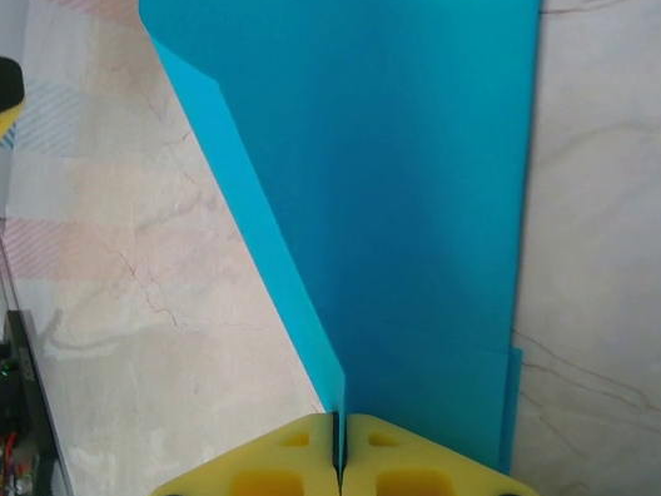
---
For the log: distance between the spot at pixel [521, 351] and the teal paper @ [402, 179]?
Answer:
Roughly 35 mm
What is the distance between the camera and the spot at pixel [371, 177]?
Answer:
Roughly 91 mm
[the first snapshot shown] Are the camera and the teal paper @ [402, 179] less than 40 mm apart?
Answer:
No
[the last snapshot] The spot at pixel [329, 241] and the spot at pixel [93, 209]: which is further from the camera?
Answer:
The spot at pixel [93, 209]
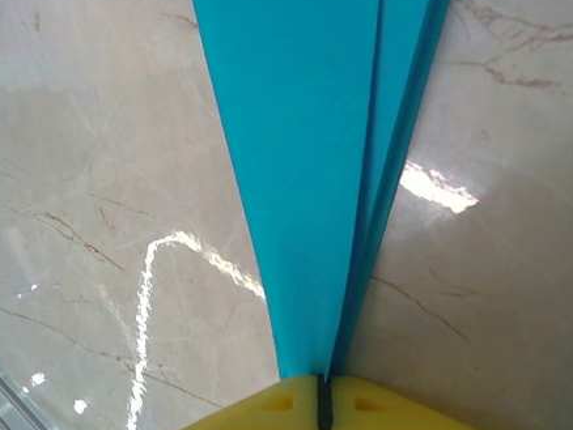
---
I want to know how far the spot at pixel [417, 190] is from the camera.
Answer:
Roughly 70 mm
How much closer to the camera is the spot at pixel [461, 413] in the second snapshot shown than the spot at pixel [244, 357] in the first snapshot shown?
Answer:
63 mm
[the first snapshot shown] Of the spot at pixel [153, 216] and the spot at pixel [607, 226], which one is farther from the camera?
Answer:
The spot at pixel [153, 216]
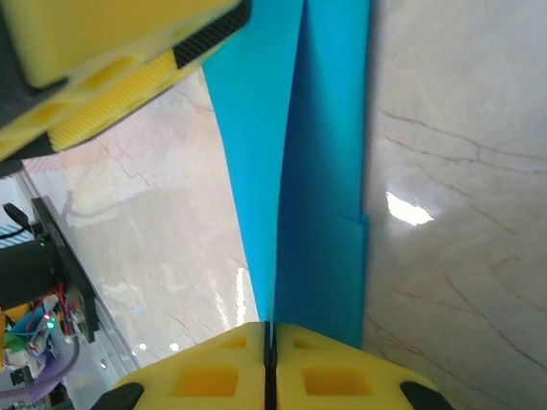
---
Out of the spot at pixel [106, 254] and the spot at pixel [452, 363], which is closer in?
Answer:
The spot at pixel [452, 363]
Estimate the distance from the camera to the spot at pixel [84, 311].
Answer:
Roughly 335 mm
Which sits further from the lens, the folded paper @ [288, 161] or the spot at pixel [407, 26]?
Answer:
The folded paper @ [288, 161]
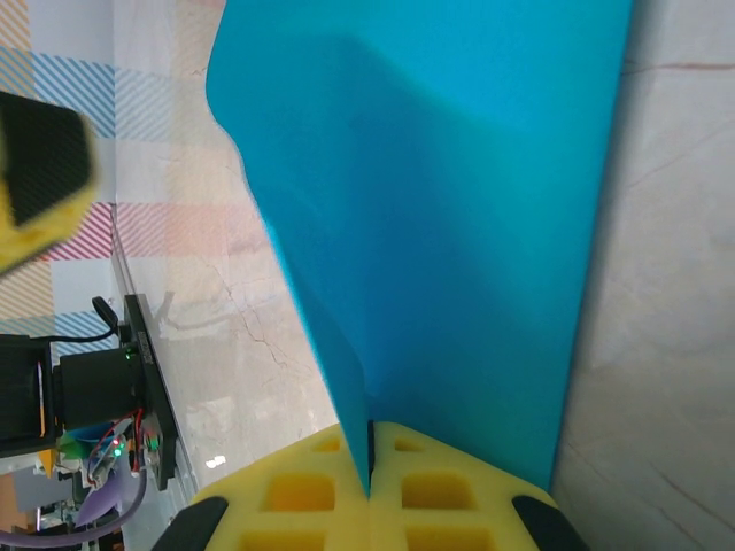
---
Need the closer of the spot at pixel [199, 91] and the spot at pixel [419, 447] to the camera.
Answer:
The spot at pixel [419, 447]
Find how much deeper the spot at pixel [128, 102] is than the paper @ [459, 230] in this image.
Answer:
Roughly 333 mm
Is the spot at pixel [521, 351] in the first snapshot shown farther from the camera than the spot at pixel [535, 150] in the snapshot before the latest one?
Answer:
Yes
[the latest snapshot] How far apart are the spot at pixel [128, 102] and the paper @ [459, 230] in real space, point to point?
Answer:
Roughly 433 mm
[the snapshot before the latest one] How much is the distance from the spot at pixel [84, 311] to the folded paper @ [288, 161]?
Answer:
Roughly 321 mm
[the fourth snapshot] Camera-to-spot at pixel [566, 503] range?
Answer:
Roughly 68 mm
